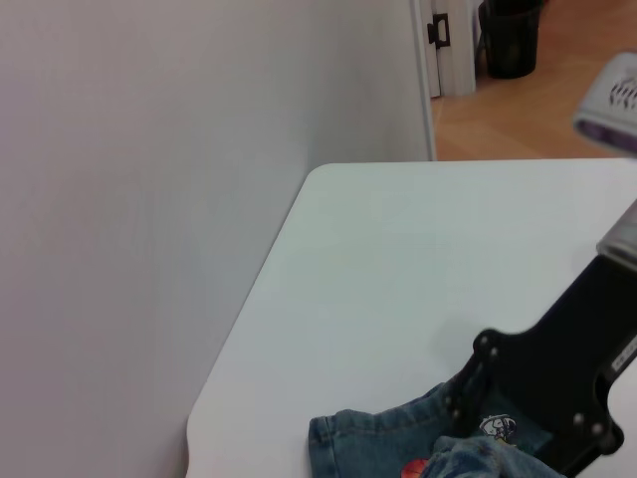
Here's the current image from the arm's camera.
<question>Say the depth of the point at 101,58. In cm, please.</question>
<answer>roughly 41.4 cm</answer>
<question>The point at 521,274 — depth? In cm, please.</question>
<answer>roughly 56.2 cm</answer>
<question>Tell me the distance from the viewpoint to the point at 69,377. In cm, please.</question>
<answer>roughly 39.7 cm</answer>
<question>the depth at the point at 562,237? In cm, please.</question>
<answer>roughly 58.5 cm</answer>
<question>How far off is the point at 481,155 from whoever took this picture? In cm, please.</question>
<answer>roughly 188.8 cm</answer>
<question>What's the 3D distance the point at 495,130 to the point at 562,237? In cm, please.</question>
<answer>roughly 147.4 cm</answer>
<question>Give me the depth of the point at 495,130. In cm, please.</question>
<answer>roughly 197.1 cm</answer>
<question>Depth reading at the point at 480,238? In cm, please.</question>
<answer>roughly 61.0 cm</answer>
